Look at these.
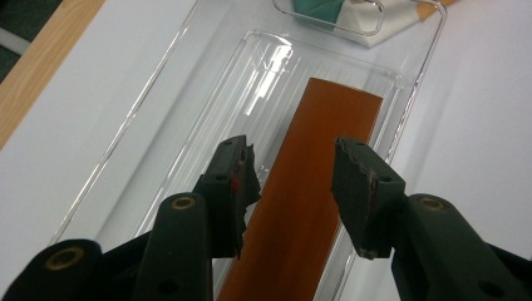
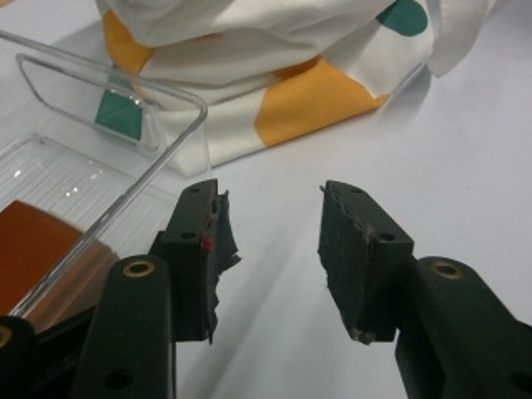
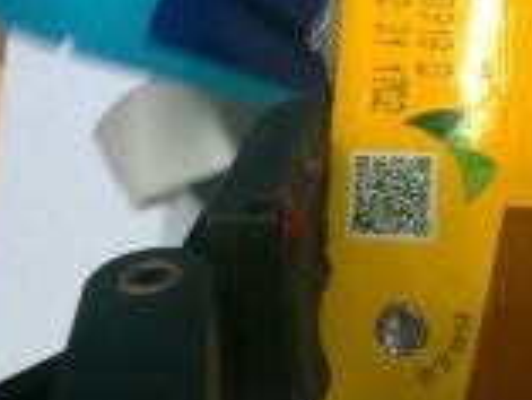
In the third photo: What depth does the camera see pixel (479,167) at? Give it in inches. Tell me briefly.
Depth: 3.5 inches.

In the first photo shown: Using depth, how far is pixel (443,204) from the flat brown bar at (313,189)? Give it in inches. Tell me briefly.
~3.5 inches

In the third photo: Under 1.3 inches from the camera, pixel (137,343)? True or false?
false

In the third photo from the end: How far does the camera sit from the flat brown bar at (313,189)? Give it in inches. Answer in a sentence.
It's 6.2 inches away.

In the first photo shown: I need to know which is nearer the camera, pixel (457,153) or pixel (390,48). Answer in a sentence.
That's pixel (457,153).

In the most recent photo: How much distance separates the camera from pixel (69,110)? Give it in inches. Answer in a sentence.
The depth is 15.4 inches.

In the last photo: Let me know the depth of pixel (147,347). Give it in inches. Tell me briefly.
Maybe 2.6 inches.

